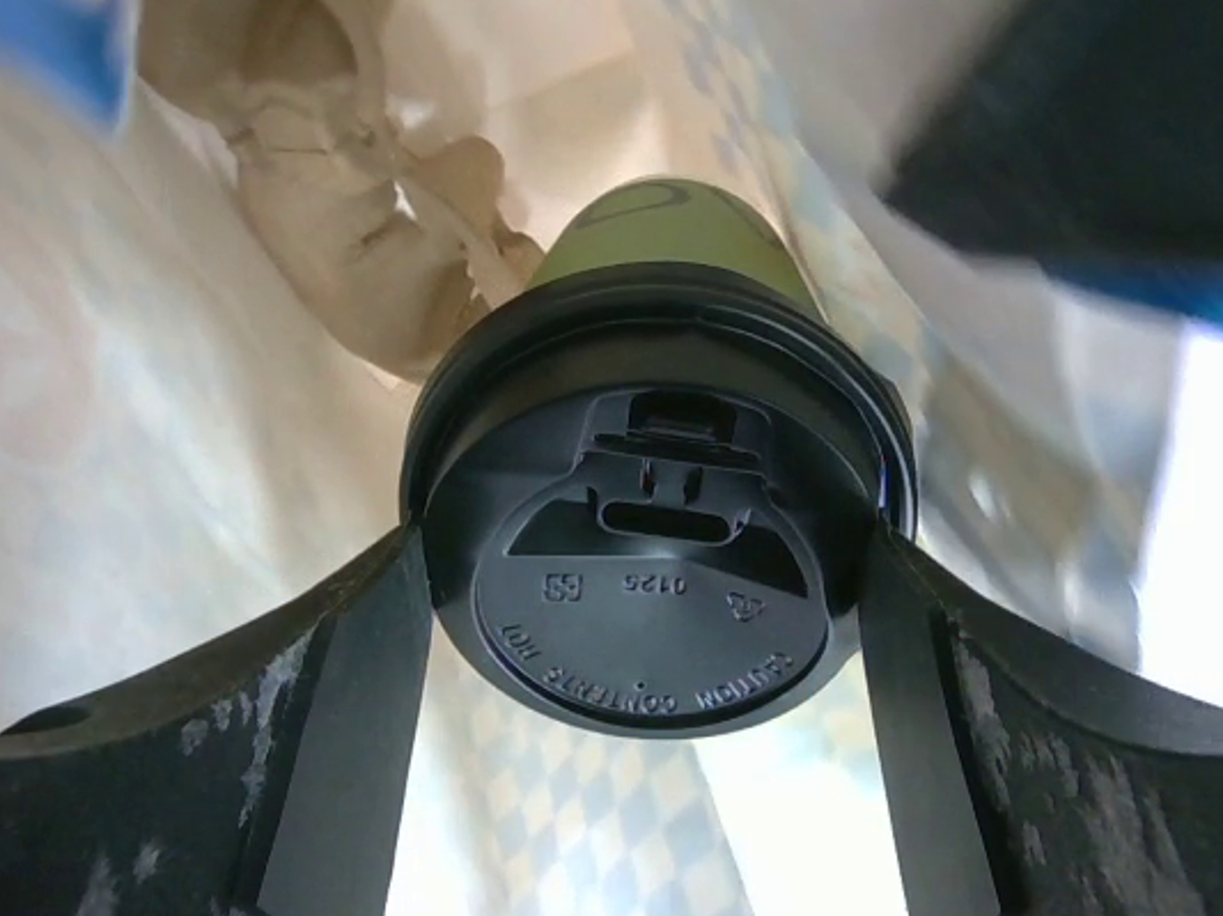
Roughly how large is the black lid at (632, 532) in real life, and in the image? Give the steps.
True size: about 7.6 cm
Opposite edges: (547, 713), (750, 284)
Size in pixels = sqrt((750 - 547)^2 + (713 - 284)^2) = 475 px
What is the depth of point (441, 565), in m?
0.136
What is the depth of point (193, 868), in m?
0.072
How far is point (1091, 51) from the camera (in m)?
0.063
